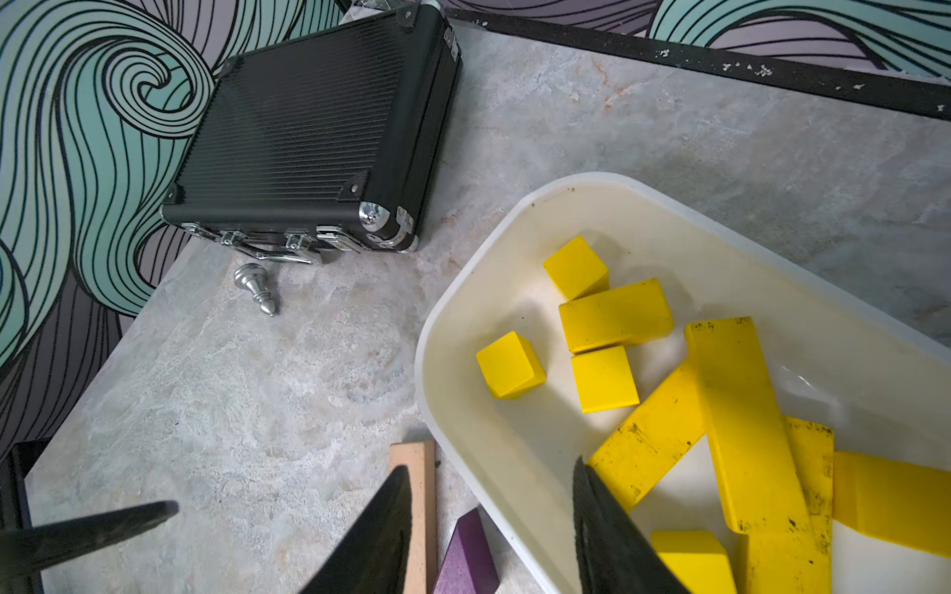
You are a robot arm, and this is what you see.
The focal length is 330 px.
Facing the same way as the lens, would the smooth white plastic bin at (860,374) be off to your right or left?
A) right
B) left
A
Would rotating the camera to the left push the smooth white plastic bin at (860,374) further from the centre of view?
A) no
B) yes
B
